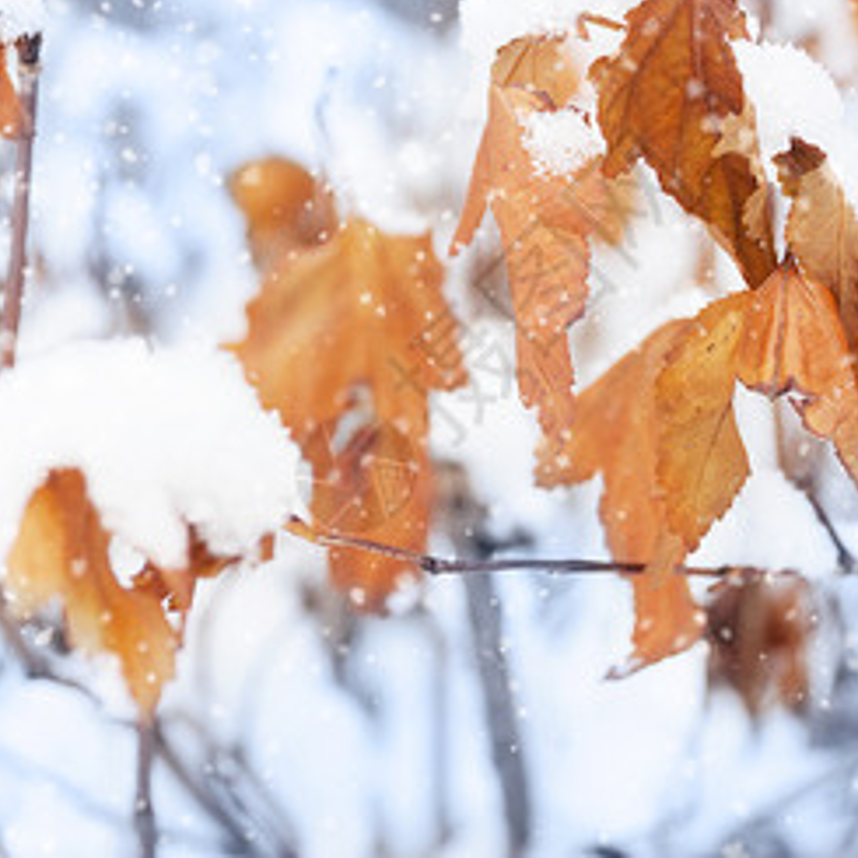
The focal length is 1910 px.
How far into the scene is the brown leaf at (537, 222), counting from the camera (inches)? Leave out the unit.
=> 14
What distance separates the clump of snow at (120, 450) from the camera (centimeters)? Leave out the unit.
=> 36
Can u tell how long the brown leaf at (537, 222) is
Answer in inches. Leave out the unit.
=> 3
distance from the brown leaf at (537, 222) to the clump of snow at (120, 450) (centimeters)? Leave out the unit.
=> 9
